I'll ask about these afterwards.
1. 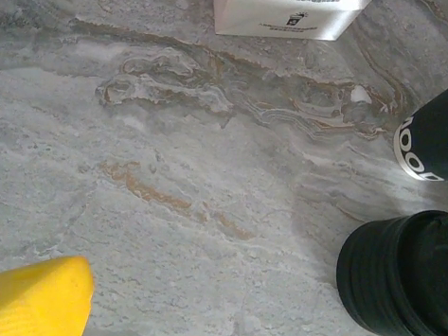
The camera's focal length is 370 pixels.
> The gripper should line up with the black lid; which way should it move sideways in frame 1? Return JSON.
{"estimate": "right"}
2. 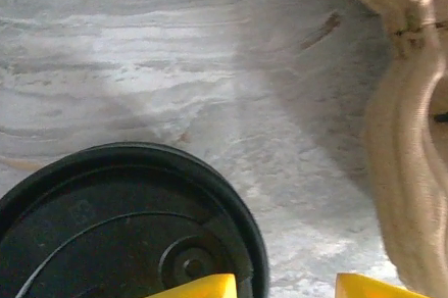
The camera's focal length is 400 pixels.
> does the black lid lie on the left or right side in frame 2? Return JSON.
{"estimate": "left"}
